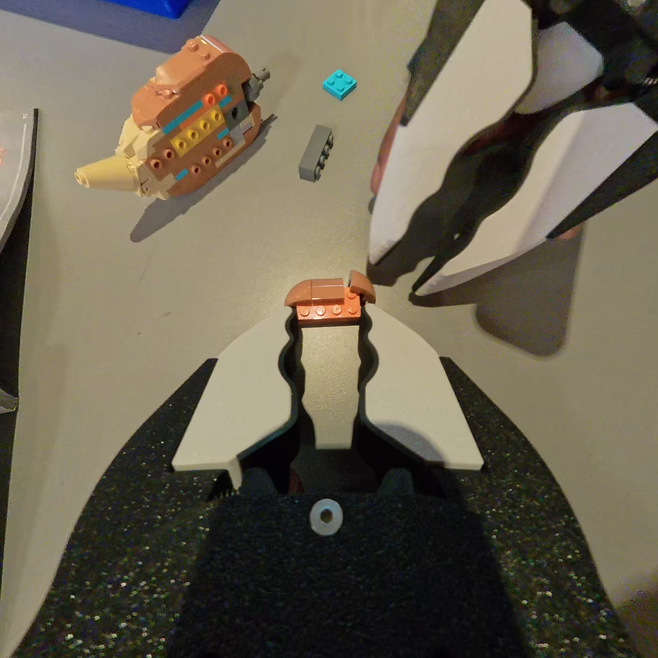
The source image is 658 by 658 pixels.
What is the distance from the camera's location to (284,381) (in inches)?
3.30

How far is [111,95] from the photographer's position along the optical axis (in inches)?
7.13

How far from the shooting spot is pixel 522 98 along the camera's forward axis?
9.1 cm

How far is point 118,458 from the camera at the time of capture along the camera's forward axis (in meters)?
0.06

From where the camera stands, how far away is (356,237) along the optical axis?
0.521 feet

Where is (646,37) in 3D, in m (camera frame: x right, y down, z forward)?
(0.091, -0.083, 0.079)

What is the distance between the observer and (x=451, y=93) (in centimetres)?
9.4

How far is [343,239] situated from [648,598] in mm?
215

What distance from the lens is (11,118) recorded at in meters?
0.17

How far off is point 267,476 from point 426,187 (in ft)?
0.37

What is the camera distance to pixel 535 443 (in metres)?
0.13

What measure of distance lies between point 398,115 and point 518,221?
69mm

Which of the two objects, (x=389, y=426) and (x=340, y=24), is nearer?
(x=389, y=426)

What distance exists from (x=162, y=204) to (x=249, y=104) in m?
0.08

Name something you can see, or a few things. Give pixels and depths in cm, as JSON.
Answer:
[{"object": "grey brick", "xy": [316, 152], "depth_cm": 16.2}, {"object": "grey table", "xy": [107, 320], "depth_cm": 14.7}, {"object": "blue bin", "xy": [156, 5], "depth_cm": 18.9}, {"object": "small sub-build", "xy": [329, 302], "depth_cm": 13.8}]

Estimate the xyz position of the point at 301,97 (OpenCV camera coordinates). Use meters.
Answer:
(-0.018, -0.152, 0.181)

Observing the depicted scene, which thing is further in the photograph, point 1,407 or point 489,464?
point 1,407

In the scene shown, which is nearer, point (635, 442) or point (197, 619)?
point (197, 619)
